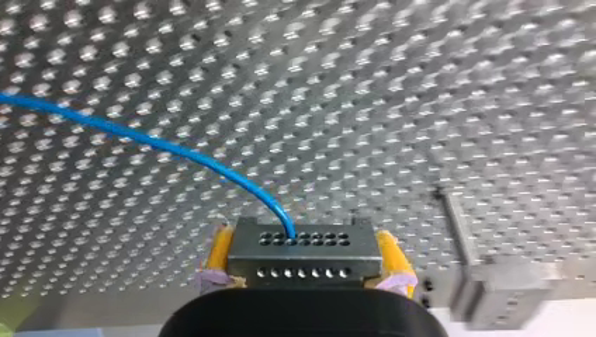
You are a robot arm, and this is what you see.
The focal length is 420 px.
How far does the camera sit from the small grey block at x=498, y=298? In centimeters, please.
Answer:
21.3
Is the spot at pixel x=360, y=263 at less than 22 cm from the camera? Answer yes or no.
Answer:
yes
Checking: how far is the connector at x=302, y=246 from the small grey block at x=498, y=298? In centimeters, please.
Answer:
14.4
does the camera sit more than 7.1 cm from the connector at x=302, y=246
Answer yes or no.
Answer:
yes
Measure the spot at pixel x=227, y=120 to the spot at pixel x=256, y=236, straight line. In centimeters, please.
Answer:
17.1
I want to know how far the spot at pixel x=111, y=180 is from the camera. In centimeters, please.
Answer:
31.5
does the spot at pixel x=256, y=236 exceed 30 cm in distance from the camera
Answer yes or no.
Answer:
no
